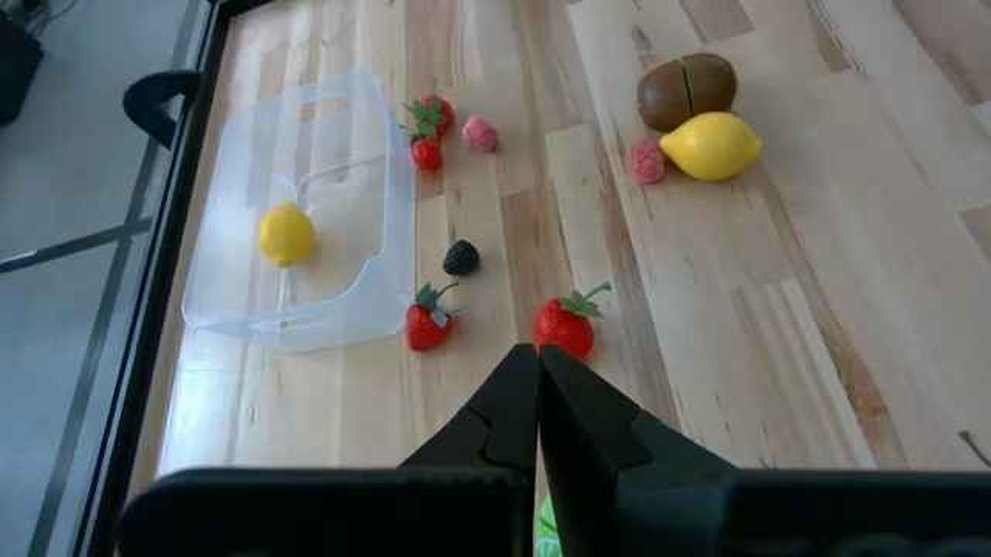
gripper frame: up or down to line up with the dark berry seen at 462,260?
Down.
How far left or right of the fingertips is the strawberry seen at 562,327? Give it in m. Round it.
0.03 meters right.
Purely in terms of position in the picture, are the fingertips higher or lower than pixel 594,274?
Lower.
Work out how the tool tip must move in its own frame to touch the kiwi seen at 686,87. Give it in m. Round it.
0.11 meters right; 0.06 meters up; 0.26 meters forward.
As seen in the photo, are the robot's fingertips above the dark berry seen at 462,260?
No.
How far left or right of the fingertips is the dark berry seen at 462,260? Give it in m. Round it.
0.04 meters left.
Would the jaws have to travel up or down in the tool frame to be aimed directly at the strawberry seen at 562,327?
Down.
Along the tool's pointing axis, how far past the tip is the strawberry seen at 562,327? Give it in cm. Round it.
Approx. 17 centimeters.
